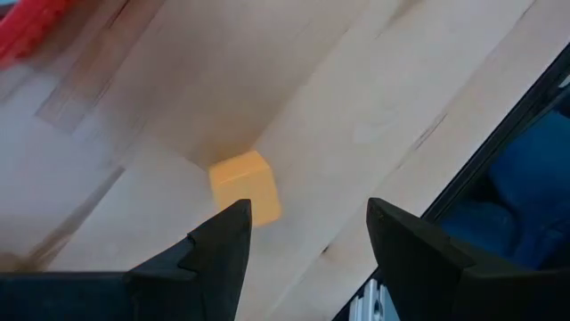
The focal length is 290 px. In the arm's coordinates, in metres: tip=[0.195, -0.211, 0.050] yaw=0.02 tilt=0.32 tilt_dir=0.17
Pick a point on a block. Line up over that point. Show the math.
Block: pixel (242, 179)
Where the gripper would land: (269, 164)
Gap right in the picture ~ -0.021 m
Gap up in the picture ~ 0.004 m
Picture right, in the arm's axes = (cos(yaw), sin(yaw)) = (cos(0.02), sin(0.02)) = (1.000, 0.020)
Picture up, in the arm's axes = (-sin(yaw), cos(yaw)) = (-0.020, 1.000)
Move = gap right * picture right + gap up * picture up = -0.021 * (1.000, 0.020) + 0.004 * (-0.020, 1.000) = (-0.021, 0.004) m
Goal = tip + move = (0.195, -0.211) + (-0.021, 0.004) = (0.174, -0.207) m
Length of the move = sqrt((-0.021)**2 + 0.004**2) = 0.021 m
Lined up before moving (within 0.02 m)? 0.021 >= 0.02, so no
